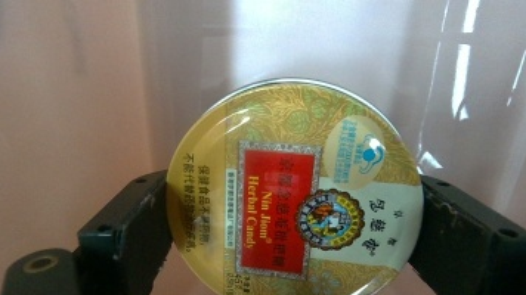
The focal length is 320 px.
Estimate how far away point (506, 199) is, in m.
0.124
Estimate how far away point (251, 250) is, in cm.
8.7
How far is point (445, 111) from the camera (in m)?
0.115
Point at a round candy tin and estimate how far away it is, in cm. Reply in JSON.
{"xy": [294, 188], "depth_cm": 8.1}
